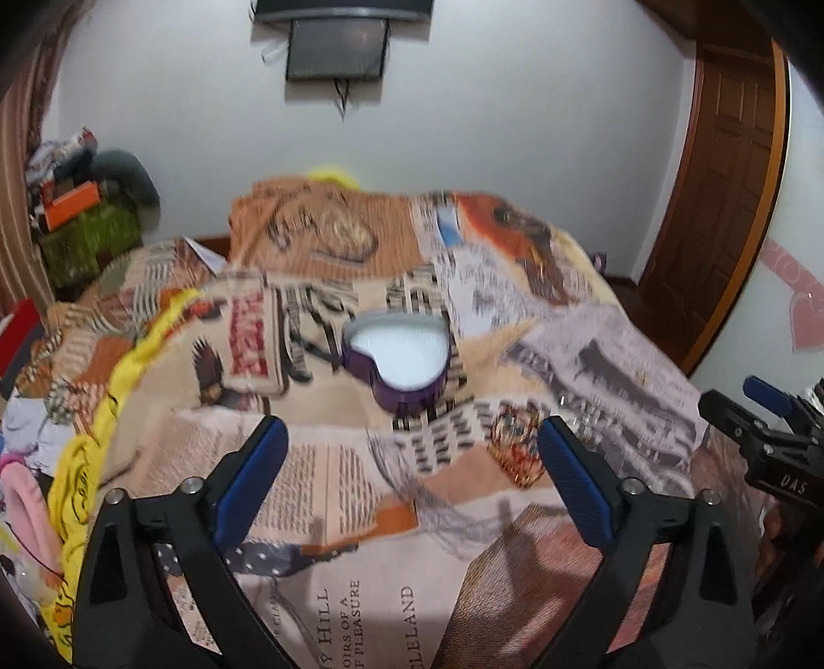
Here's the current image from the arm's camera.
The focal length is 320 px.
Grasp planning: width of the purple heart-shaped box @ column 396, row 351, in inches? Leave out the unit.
3.7
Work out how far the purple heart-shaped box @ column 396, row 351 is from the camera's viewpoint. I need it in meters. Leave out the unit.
0.282
